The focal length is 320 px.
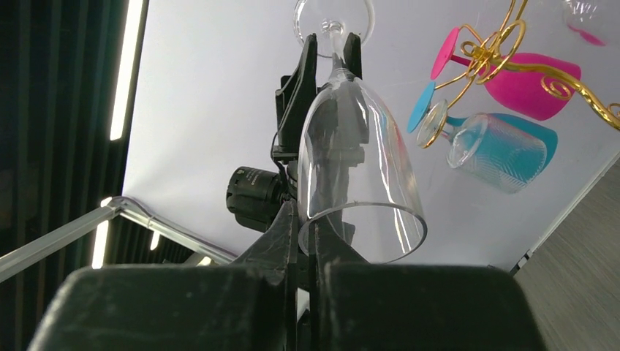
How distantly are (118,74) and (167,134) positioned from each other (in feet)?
5.676

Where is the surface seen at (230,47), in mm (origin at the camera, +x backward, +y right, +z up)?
(-672, -173, 276)

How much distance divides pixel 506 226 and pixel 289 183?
0.570m

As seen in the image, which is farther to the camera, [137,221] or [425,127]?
[137,221]

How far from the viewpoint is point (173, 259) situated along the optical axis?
3.973 meters

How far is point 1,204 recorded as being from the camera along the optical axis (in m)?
1.724

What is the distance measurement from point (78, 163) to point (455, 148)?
243.5cm

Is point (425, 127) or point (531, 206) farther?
point (531, 206)

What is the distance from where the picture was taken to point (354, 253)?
0.089 metres

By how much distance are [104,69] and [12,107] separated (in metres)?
0.560

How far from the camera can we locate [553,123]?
0.594 m

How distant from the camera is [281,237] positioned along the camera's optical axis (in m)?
0.100

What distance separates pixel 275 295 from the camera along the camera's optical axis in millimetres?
44

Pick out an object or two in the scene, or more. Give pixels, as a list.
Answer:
- blue glass (505, 142)
- gold wire rack (512, 44)
- wine glass (358, 161)
- pink glass (538, 83)

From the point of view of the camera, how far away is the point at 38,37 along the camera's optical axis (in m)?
1.594

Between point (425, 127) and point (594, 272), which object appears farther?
point (594, 272)

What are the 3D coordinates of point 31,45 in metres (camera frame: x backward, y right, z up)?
(-1.580, -1.412, 0.659)

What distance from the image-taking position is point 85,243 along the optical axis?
2600 millimetres
